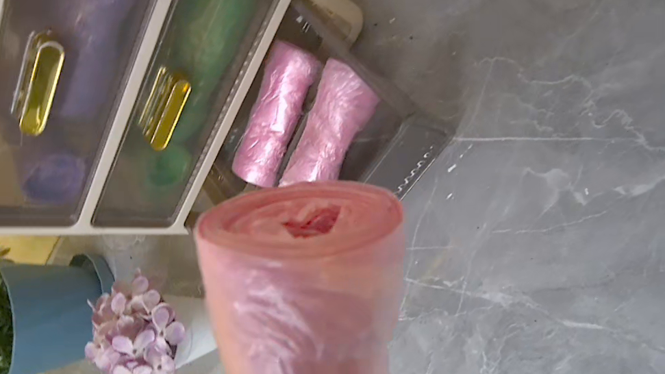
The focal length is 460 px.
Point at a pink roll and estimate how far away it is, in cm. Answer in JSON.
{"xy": [290, 64], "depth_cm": 33.4}
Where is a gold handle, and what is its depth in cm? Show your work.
Pixel: (170, 90)
Opposite edges: (148, 142), (177, 73)
Apparent size = √((177 - 148)² + (142 - 73)²) = 75 px
Real size ≈ 4.6 cm
Distance = focal length × real size / apparent size = 460 × 4.6 / 75 = 28.2 cm
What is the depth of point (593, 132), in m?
0.256
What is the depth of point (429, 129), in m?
0.280
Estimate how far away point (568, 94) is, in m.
0.264
